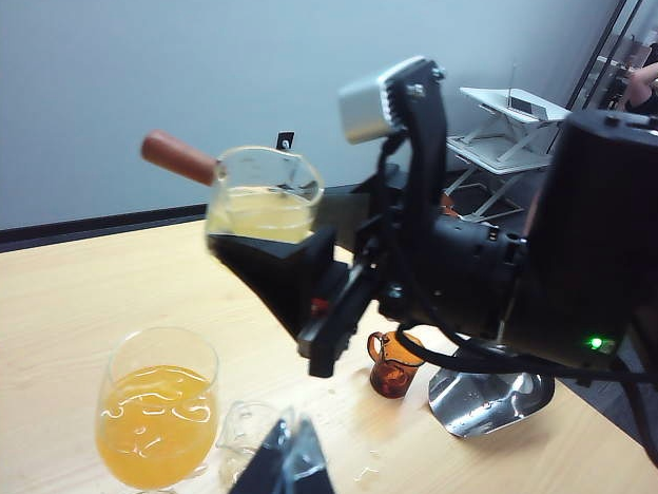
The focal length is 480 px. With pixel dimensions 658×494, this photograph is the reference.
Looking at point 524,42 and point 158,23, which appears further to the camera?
point 524,42

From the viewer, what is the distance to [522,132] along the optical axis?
10.455 ft

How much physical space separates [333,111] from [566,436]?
215.9 cm

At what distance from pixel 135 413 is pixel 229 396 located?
256 mm

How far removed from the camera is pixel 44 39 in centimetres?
152.8

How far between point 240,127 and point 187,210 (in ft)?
1.525

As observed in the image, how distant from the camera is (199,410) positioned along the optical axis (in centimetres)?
30.2

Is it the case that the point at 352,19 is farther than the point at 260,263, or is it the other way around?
the point at 352,19

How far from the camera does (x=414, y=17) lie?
246.3 centimetres

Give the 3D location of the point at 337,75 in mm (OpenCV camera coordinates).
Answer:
(45, -855, 2392)

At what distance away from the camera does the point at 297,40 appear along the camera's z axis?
213.6 centimetres

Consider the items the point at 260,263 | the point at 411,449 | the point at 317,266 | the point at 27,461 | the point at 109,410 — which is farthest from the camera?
the point at 411,449

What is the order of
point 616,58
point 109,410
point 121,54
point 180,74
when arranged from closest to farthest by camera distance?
point 109,410 → point 121,54 → point 180,74 → point 616,58

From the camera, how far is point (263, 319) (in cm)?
64.8

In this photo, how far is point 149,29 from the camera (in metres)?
1.714

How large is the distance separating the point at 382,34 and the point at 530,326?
2453mm

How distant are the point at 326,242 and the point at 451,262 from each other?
60mm

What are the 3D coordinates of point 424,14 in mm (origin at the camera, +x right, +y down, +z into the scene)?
(496, -1208, 2493)

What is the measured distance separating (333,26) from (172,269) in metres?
1.861

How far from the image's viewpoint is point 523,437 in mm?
583

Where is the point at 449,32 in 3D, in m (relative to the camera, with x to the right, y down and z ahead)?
(0.675, -1.200, 2.680)

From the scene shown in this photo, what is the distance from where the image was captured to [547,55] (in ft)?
11.112

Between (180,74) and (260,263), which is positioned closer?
(260,263)
